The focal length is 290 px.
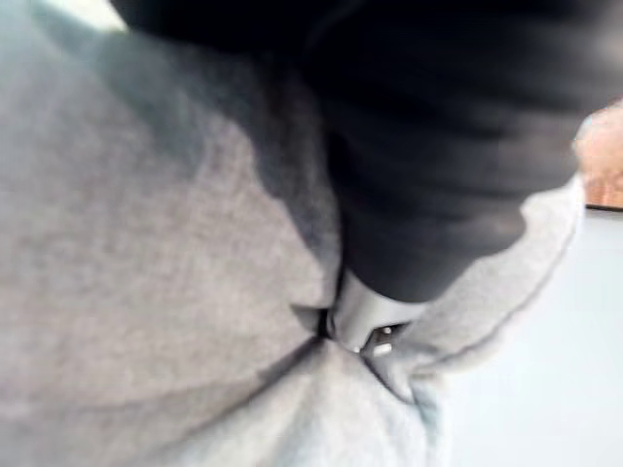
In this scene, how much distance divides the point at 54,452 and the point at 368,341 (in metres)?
0.080

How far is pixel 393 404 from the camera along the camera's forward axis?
10.6cm

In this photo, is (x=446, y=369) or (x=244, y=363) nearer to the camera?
(x=244, y=363)

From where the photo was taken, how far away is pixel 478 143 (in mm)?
47

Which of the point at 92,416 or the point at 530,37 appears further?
the point at 92,416

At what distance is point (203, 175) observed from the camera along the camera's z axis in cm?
6.3

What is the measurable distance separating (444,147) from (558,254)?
0.058 meters

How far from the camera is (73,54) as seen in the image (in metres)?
0.052

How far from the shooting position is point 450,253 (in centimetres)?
6.2

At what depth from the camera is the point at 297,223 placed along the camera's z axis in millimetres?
71

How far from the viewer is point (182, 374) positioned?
76 mm

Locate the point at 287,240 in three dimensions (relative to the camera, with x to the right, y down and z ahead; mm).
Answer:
(-8, 0, 72)

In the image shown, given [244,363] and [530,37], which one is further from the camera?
[244,363]

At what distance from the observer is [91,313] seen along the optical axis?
62 mm

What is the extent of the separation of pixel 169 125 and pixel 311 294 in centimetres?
5.1

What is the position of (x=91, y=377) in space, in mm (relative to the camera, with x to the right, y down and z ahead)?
(-51, 30, 66)

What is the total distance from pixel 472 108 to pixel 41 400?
10.0 centimetres
